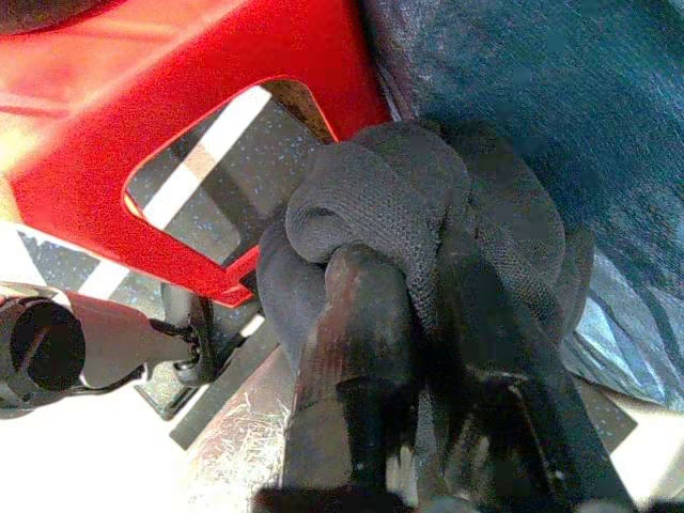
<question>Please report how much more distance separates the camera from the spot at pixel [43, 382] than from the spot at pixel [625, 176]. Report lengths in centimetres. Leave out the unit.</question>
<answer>17.7</answer>
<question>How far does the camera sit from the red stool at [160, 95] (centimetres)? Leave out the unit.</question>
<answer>25.8</answer>
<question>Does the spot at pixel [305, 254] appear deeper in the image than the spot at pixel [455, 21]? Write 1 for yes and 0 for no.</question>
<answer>0</answer>
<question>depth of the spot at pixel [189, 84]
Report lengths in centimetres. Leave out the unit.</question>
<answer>26.3</answer>
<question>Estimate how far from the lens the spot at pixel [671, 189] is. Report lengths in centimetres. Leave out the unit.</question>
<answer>15.6</answer>
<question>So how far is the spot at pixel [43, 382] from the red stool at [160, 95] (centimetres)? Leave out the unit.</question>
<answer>25.4</answer>
